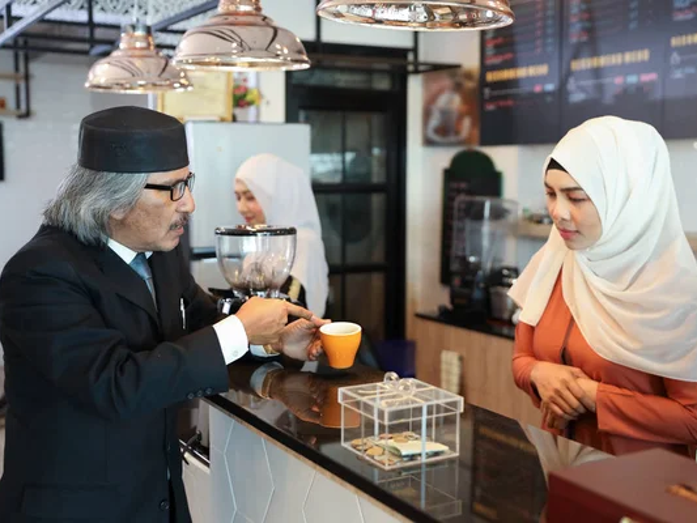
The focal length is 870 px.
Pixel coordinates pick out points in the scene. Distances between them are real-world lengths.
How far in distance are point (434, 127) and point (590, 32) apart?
1.50 meters

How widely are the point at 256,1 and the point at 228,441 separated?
116 cm

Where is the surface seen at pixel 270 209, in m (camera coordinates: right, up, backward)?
(-0.37, 0.24, -4.08)

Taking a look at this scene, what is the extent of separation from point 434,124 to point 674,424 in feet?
13.0

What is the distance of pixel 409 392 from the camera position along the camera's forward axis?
1.63m

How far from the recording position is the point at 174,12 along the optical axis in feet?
15.9

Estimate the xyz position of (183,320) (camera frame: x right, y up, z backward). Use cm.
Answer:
(-39, -14, -206)

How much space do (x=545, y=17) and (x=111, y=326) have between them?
3.67 m

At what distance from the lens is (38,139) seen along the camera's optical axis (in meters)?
7.46

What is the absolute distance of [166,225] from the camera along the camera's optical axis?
1.77 m

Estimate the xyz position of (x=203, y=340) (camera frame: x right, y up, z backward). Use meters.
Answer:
(-0.28, -0.16, -1.72)

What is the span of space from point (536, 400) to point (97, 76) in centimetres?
191

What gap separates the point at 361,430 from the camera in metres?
1.70

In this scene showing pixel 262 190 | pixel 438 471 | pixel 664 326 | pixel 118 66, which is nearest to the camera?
pixel 438 471

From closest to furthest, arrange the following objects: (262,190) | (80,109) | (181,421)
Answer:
1. (181,421)
2. (262,190)
3. (80,109)

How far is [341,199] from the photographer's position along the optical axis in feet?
19.2

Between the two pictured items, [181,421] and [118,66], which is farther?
[118,66]

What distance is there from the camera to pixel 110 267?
5.85 ft

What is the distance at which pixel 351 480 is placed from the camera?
1.51m

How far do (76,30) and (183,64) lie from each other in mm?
3847

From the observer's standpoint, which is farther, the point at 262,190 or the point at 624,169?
the point at 262,190

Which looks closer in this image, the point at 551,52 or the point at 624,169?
the point at 624,169

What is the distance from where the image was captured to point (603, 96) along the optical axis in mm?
4411
